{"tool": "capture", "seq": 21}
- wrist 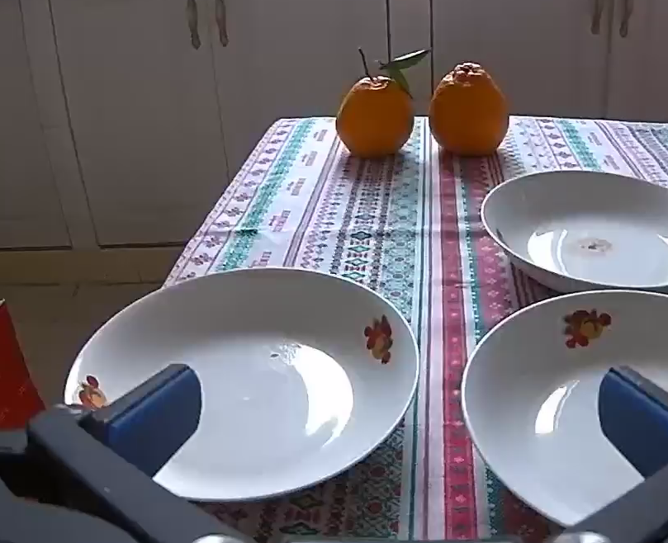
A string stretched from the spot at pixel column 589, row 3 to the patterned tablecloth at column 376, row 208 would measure 35.2 inches.
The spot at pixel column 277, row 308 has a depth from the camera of 14.7 inches.
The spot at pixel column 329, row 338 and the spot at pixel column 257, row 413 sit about 2.6 inches from each other.
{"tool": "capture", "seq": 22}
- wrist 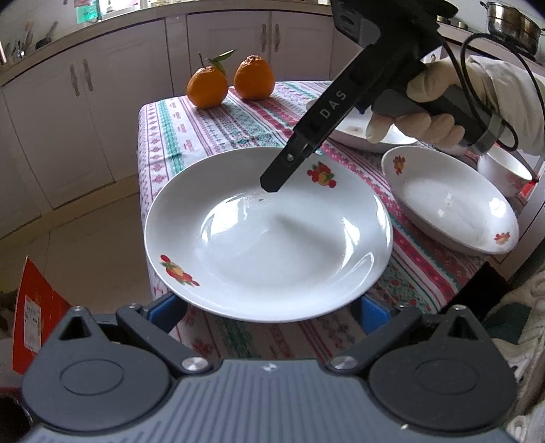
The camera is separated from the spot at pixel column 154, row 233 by 6.2 inches.
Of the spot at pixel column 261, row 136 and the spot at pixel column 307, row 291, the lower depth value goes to the spot at pixel column 307, row 291.
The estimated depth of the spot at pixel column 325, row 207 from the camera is 8.2 inches.
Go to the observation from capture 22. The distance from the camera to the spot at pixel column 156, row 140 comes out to 13.4 inches.
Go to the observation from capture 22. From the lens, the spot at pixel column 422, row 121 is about 6.4 inches away.
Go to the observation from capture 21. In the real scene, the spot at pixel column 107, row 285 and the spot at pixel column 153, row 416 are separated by 59.5 inches, point to point.
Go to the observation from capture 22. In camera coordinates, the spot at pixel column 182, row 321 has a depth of 6.1 inches.
